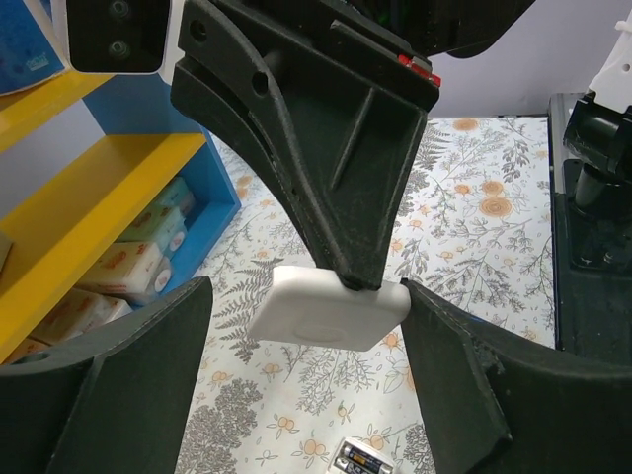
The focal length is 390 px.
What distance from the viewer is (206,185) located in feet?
2.011

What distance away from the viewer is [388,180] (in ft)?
0.458

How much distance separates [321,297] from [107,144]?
0.585 metres

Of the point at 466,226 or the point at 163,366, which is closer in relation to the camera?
the point at 163,366

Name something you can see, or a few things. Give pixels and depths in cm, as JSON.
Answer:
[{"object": "thin white battery cover", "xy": [331, 308], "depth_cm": 11.9}]

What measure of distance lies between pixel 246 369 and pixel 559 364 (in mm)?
390

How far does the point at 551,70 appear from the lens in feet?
2.062

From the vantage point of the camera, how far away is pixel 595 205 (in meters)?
0.436

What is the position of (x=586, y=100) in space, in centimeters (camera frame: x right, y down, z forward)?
(27.5, -13.9, 37.9)

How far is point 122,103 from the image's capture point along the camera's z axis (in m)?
0.547

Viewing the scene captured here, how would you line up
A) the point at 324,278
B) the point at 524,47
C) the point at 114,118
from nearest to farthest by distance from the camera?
the point at 324,278 < the point at 114,118 < the point at 524,47

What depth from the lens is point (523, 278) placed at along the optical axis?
0.423 metres

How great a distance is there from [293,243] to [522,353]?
47.4 centimetres

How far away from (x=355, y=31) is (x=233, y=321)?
386mm

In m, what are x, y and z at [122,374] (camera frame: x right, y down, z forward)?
(-0.038, 0.028, 0.079)

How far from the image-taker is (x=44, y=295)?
14.37 inches

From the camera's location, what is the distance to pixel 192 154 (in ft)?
1.718

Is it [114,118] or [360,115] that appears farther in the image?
[114,118]
